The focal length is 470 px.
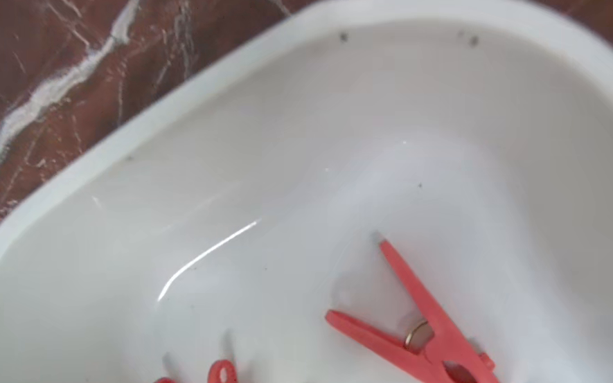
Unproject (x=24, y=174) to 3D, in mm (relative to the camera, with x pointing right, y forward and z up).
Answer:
(-115, 190, 5)

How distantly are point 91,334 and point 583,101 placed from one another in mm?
137

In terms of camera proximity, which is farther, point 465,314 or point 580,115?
point 465,314

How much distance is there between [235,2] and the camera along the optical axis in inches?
6.89

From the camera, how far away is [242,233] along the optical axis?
0.499 ft

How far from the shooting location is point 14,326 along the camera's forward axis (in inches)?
4.57

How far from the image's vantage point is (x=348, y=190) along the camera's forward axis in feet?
0.477

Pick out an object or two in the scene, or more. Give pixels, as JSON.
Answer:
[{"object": "white tray", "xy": [432, 86]}]

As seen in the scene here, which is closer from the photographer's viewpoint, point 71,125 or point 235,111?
point 235,111

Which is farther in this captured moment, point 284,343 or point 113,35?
point 113,35

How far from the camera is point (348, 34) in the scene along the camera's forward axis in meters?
0.094

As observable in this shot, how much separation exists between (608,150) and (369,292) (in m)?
0.076

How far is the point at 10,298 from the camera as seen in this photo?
11.3 centimetres

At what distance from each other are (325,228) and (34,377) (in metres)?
0.092

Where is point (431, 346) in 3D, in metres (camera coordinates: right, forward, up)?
(0.036, 0.131, -0.042)

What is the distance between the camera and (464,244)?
0.448 ft

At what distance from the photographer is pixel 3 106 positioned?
19.6 centimetres

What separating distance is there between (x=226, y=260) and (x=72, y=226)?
0.053 meters
